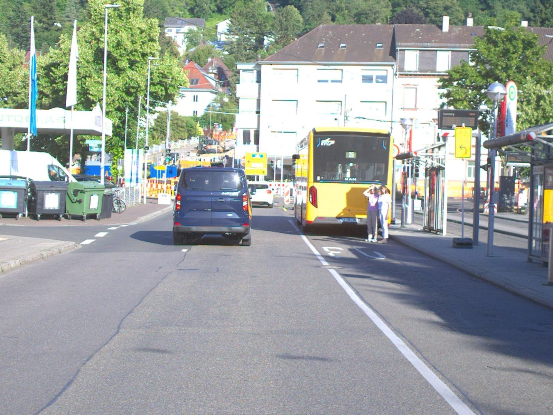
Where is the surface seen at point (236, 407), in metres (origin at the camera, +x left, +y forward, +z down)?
(0.28, 8.39, 1.41)

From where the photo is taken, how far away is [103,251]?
27415 millimetres

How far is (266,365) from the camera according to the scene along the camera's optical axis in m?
10.5

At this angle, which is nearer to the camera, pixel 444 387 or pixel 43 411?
pixel 43 411

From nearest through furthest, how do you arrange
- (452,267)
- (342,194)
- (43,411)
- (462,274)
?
(43,411)
(462,274)
(452,267)
(342,194)

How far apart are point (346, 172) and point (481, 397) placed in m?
26.1

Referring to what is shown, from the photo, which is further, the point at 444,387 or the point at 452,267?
the point at 452,267

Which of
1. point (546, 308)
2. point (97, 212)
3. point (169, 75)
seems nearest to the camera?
point (546, 308)

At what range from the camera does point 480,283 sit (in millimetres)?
20834

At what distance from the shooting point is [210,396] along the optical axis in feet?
29.3

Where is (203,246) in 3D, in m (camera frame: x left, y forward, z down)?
(1.85, 29.89, 0.97)

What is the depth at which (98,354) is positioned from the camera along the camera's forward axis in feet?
36.0

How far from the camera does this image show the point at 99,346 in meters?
11.6

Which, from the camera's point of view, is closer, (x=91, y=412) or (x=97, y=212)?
(x=91, y=412)

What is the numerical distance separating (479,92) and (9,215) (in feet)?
124

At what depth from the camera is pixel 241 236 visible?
29.8 meters

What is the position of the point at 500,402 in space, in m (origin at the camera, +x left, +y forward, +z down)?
(-1.68, 8.90, 1.45)

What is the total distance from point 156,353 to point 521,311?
6702mm

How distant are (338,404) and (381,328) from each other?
16.0 ft

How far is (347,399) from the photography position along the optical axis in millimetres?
8805

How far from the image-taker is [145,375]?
32.3 ft

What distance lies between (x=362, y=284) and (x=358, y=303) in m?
3.17

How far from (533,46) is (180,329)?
6330 centimetres
